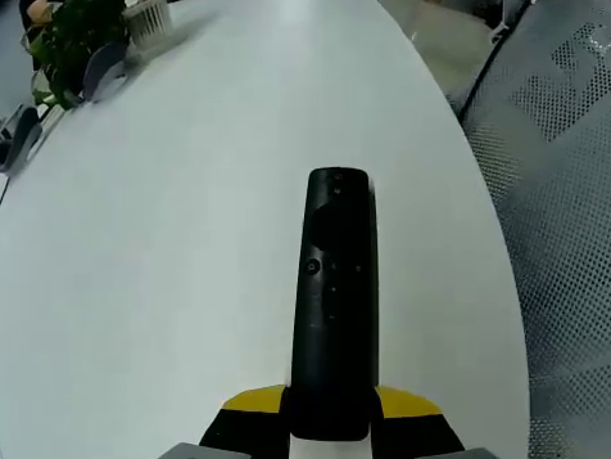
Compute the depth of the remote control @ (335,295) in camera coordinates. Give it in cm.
around 12.1 centimetres
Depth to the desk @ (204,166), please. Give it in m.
around 0.195 metres
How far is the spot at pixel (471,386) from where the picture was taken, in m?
around 0.106 metres
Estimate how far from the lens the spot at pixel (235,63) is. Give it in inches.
around 11.2 inches
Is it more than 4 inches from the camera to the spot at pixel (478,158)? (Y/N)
Y
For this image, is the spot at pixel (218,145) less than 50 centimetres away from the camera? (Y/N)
Y
